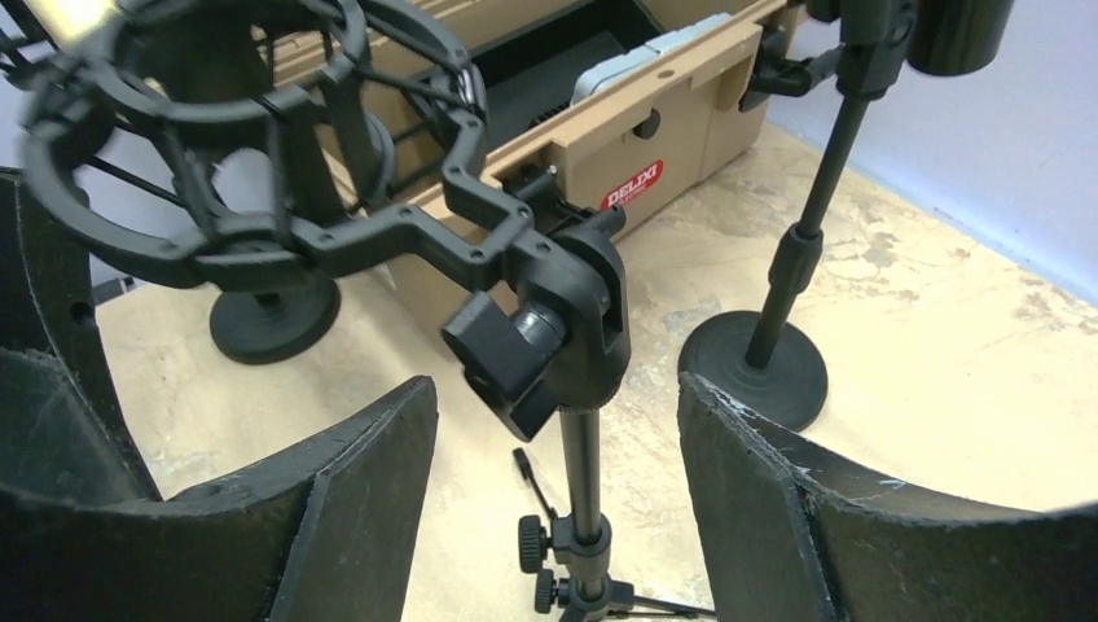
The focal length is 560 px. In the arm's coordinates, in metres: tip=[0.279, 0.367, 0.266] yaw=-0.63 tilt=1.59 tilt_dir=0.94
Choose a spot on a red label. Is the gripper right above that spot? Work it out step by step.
Red label: at (646, 178)
Going straight down, the gripper lands at: (552, 418)
Offset right in the image ≈ 0.071 m
Offset up in the image ≈ 0.339 m
Image right, in the arm's axes = (cos(yaw), sin(yaw)) = (cos(-0.63), sin(-0.63)) = (0.808, -0.589)
Image up, in the arm's axes = (-sin(yaw), cos(yaw)) = (0.589, 0.808)
Move = offset right × image right + offset up × image up = 0.071 × (0.808, -0.589) + 0.339 × (0.589, 0.808) = (0.257, 0.232) m
Goal = tip + move = (0.279, 0.367) + (0.257, 0.232) = (0.536, 0.599) m
Length of the move = √(0.257² + 0.232²) = 0.346 m
Lined up (within 0.02 m)? 0.346 ≥ 0.02, so no
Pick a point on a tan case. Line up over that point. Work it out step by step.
Tan case: at (692, 84)
Going straight down, the gripper lands at: (552, 418)
Offset right in the image ≈ 0.096 m
Offset up in the image ≈ 0.314 m
Image right, in the arm's axes = (cos(yaw), sin(yaw)) = (cos(-0.63), sin(-0.63)) = (0.808, -0.589)
Image up, in the arm's axes = (-sin(yaw), cos(yaw)) = (0.589, 0.808)
Move = offset right × image right + offset up × image up = 0.096 × (0.808, -0.589) + 0.314 × (0.589, 0.808) = (0.263, 0.197) m
Goal = tip + move = (0.279, 0.367) + (0.263, 0.197) = (0.542, 0.564) m
Length of the move = √(0.263² + 0.197²) = 0.329 m
Lined up to begin with (within 0.02 m)? 0.329 ≥ 0.02, so no
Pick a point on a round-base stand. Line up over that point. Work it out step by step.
Round-base stand: at (784, 389)
Going straight down, the gripper lands at: (552, 418)
Offset right in the image ≈ 0.154 m
Offset up in the image ≈ 0.162 m
Image right, in the arm's axes = (cos(yaw), sin(yaw)) = (cos(-0.63), sin(-0.63)) = (0.808, -0.589)
Image up, in the arm's axes = (-sin(yaw), cos(yaw)) = (0.589, 0.808)
Move = offset right × image right + offset up × image up = 0.154 × (0.808, -0.589) + 0.162 × (0.589, 0.808) = (0.220, 0.040) m
Goal = tip + move = (0.279, 0.367) + (0.220, 0.040) = (0.499, 0.407) m
Length of the move = √(0.220² + 0.040²) = 0.224 m
Lined up to begin with (within 0.02 m)? 0.224 ≥ 0.02, so no
